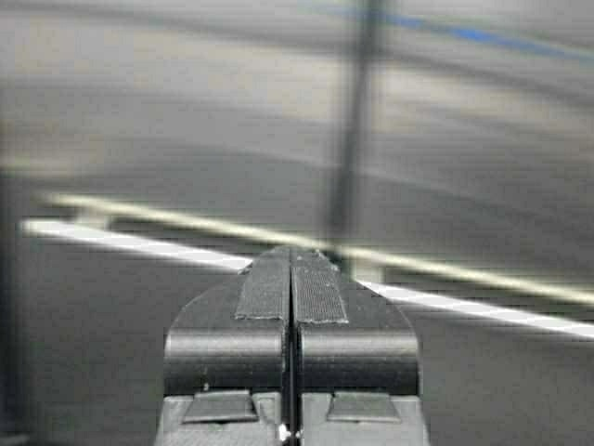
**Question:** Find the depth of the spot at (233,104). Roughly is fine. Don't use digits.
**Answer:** Seventy-five centimetres

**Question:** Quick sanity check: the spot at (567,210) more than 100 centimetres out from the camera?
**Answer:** No

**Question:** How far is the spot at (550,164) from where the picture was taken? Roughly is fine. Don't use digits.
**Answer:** Seventy-five centimetres

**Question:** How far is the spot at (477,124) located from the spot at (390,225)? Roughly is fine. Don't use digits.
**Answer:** Seventeen centimetres

